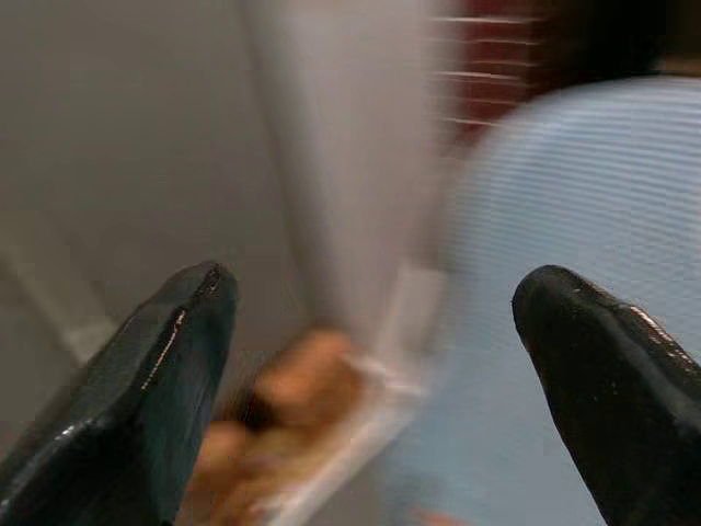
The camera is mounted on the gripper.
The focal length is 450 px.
How far is the spot at (638,216) from me, looking through this camera? Answer: ~11.0 inches
Camera-to-spot at (225,326) range? Answer: ~3.6 inches
What distance is the spot at (223,319) from the camera at? Answer: ~3.5 inches
How much distance separates the camera from the spot at (562,138)? Answer: ~12.4 inches
How far off is the spot at (91,426) from whoever took this picture? Answer: ~2.2 inches
Which of these two is further from the camera: the spot at (192,433), the spot at (312,138)? Answer: the spot at (312,138)
Find the distance between the spot at (312,138) and the spot at (91,426). Answer: ~30.7 inches
